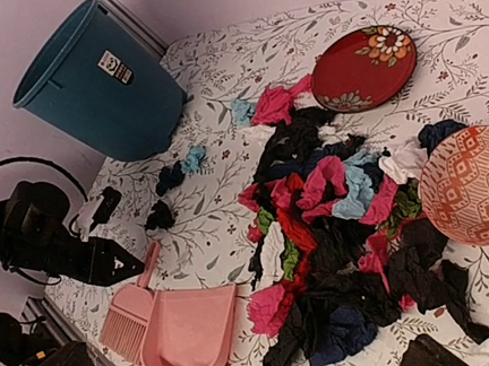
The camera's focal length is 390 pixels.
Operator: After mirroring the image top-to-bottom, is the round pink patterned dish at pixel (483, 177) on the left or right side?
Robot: Right.
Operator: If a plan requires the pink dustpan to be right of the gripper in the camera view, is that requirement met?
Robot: No.
